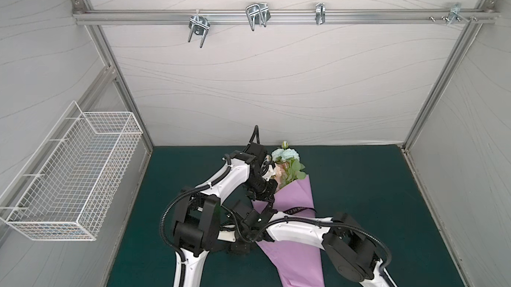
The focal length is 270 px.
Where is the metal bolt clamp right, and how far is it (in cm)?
(454, 12), 78.3 cm
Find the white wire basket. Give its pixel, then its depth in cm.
(80, 185), 70.6 cm
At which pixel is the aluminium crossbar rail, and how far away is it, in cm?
(82, 17), 78.9 cm
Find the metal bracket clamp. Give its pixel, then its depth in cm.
(320, 16), 80.1 cm
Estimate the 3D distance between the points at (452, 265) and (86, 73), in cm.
133.5
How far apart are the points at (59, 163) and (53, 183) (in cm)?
5.3
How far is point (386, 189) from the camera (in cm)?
111.6
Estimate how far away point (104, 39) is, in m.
0.882
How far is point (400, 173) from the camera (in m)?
1.167
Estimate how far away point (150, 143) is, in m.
1.230
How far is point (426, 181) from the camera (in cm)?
116.1
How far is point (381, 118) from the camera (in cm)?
117.2
